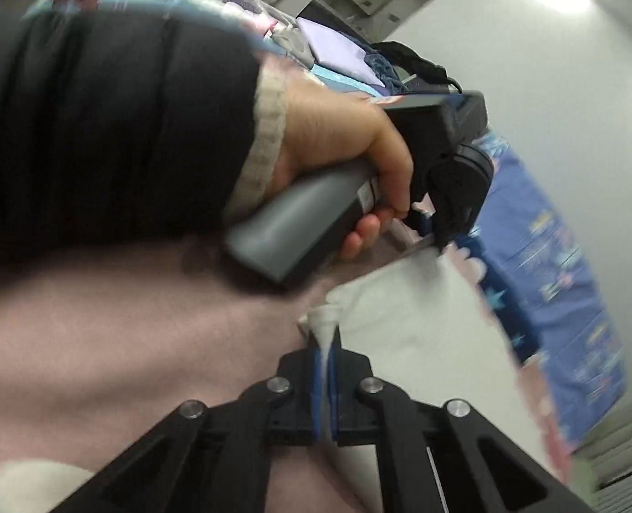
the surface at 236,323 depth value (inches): 4.3
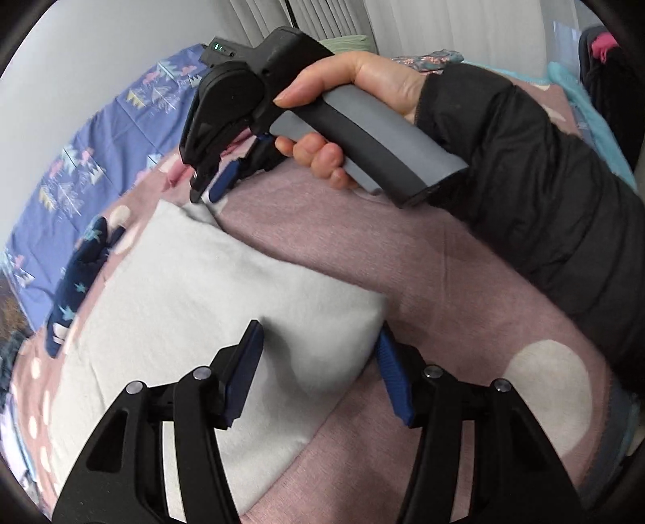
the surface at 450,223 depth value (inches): 5.3
